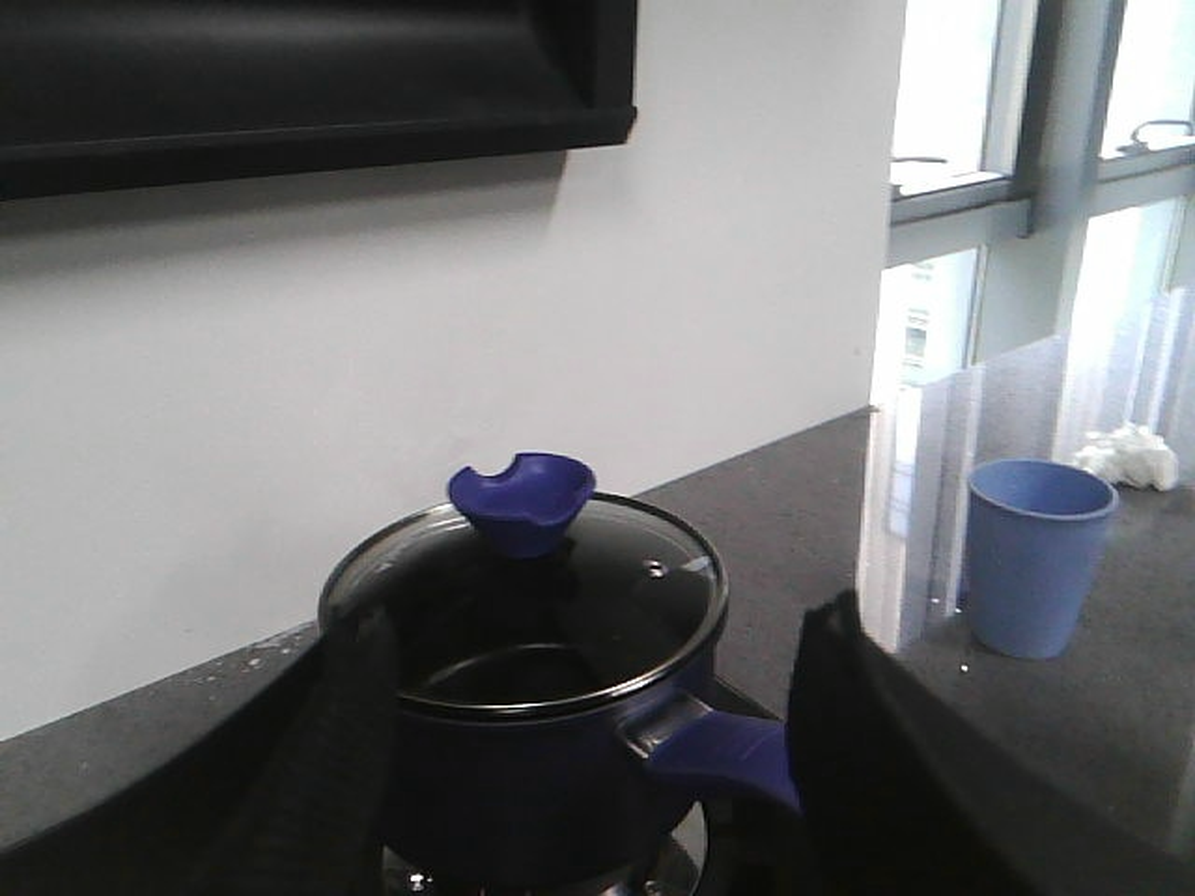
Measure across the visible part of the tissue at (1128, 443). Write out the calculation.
Physical size ≈ 4.9 cm
Endpoints: (1123, 482), (1132, 423)
Apparent size = sqrt((1132 - 1123)^2 + (482 - 423)^2) = 60 px
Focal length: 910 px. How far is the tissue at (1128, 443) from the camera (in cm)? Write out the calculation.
Depth = focal length * physical size / apparent size = 910 * 4.9 / 60 = 74.3 cm
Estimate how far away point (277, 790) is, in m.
0.078
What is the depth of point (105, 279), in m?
0.505
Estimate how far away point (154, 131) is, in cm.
44.1
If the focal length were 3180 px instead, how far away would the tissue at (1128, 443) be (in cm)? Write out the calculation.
Depth = focal length * physical size / apparent size = 3180 * 4.9 / 60 = 259.7 cm
